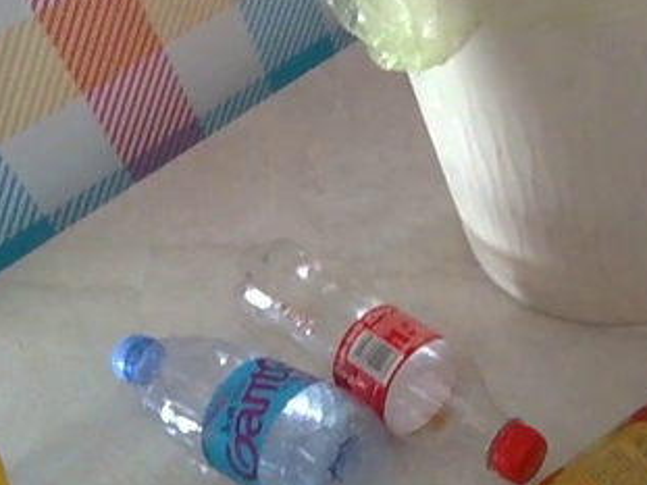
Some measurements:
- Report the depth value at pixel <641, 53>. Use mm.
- 346 mm
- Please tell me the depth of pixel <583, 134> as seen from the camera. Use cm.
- 39.1 cm
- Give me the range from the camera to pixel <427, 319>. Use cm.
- 55.7 cm
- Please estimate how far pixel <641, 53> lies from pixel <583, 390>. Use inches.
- 8.6 in
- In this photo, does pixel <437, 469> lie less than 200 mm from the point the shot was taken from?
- No
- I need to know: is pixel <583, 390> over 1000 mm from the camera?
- No
